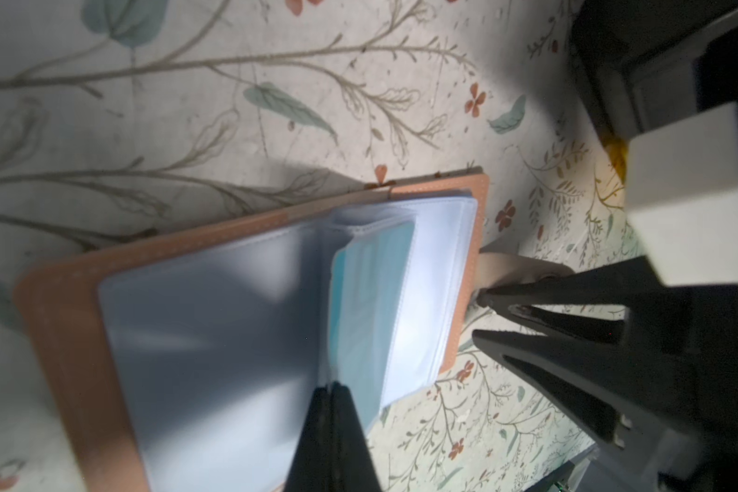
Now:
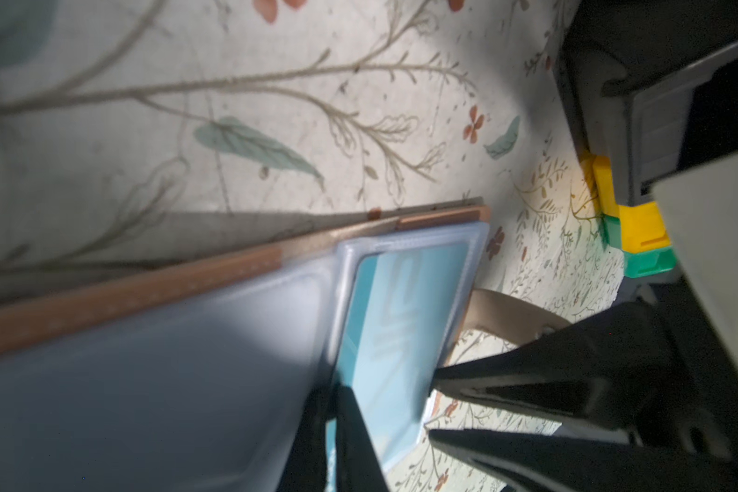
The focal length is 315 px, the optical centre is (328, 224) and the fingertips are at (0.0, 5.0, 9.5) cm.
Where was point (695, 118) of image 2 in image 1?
[705, 91]
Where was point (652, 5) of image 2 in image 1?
out of view
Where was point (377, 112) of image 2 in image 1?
[381, 84]
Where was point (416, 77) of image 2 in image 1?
[416, 57]
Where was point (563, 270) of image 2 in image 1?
[593, 259]
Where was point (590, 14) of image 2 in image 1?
out of view
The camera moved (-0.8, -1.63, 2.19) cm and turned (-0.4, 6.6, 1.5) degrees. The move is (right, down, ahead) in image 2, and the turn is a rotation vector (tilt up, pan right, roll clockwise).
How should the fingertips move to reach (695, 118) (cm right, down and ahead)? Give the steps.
In image 1: (705, 91)
Lens distortion: small
With the camera's turn undone = (705, 91) rotated by (0.4, -6.6, -1.5) degrees = (625, 96)
Disparity in x = 625 - 695 = -70 px
Pixels from centre = 625 - 328 = 297 px
Depth = (focal length * move right - pixels from centre * move ahead) / disparity = (315 * (-0.8) - 297 * 2.19) / (-70) = (-252 - 650.43) / (-70) = -902.43 / (-70) = 12.9 cm
Right of the camera ≈ 15.1 cm
Down from the camera ≈ -4.1 cm
From the fingertips = (right, down, depth) - fingertips = (15.1, -4.1, 12.9) - (0.0, 5.0, 9.5) = (15.1, -9.1, 3.4) cm
If I closed now, would that point be between the fingertips? no
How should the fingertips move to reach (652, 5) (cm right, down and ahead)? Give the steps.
In image 1: out of view, so can't triangulate
Depth by eye ≈ 11.8 cm
Right of the camera ≈ 12.2 cm
Down from the camera ≈ -7.7 cm
From the fingertips = (right, down, depth) - fingertips = (12.2, -7.7, 11.8) - (0.0, 5.0, 9.5) = (12.2, -12.7, 2.3) cm
If I closed now, would that point be between the fingertips? no
